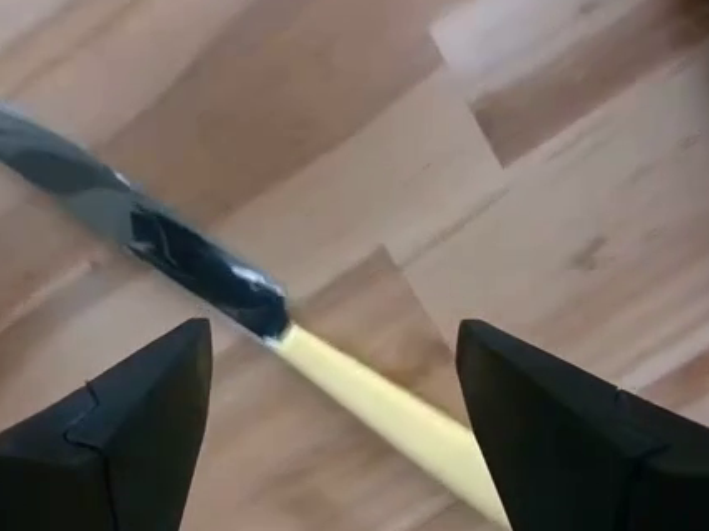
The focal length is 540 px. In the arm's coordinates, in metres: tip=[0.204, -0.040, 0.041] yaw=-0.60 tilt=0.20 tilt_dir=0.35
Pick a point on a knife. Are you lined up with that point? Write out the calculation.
Knife: pixel (207, 293)
Spot straight below the gripper: (309, 288)
Gap right in the image ≈ -0.029 m
Gap up in the image ≈ 0.000 m
Image right, in the arm's axes = (cos(yaw), sin(yaw)) = (cos(-0.60), sin(-0.60)) = (0.825, -0.565)
Image up, in the arm's axes = (-sin(yaw), cos(yaw)) = (0.565, 0.825)
Move = gap right × image right + gap up × image up = -0.029 × (0.825, -0.565) + 0.000 × (0.565, 0.825) = (-0.024, 0.016) m
Target = tip + move = (0.204, -0.040) + (-0.024, 0.016) = (0.180, -0.024) m
Distance to move = √((-0.024)² + 0.016²) = 0.029 m
Lined up (within 0.02 m)? 0.029 ≥ 0.02, so no
